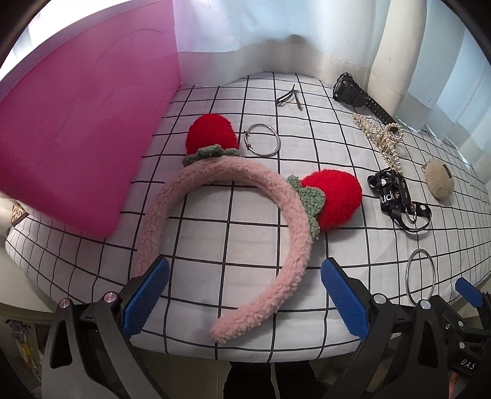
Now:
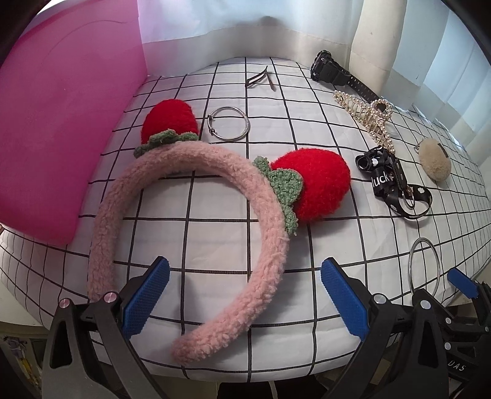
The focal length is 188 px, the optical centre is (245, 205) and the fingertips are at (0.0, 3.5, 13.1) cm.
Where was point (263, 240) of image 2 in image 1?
[292, 241]
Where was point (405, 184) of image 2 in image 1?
[408, 202]
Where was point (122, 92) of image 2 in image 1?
[159, 98]
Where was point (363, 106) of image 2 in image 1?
[377, 130]
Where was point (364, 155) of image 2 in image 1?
[375, 176]
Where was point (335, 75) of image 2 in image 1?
[355, 97]
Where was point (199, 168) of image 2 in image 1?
[240, 179]
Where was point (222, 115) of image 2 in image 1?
[256, 131]
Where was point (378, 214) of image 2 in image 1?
[383, 226]
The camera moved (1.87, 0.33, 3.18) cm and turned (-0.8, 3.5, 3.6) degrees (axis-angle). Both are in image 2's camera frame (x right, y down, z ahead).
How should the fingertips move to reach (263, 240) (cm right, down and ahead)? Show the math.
In image 1: (292, 241)
Lens distortion: too large to triangulate
Depth: about 11.0 cm
Right of the camera = (x - centre x) * depth / focal length = (263 - 245) * 11.0 / 188 = 1.1 cm
Down from the camera = (y - centre y) * depth / focal length = (240 - 205) * 11.0 / 188 = 2.0 cm
Offset = (right, down, depth) - fingertips = (1.1, 2.0, 11.0) - (0.0, 3.5, 13.1) = (1.1, -1.5, -2.1) cm
Between the fingers? no
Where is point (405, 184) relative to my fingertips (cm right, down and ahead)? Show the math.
In image 1: (408, 202)
Lens distortion: too large to triangulate
Depth: about 14.7 cm
Right of the camera: about 17.2 cm
Down from the camera: about -2.2 cm
Offset = (right, down, depth) - fingertips = (17.2, -2.2, 14.7) - (0.0, 3.5, 13.1) = (17.2, -5.7, 1.6) cm
Between the fingers? no
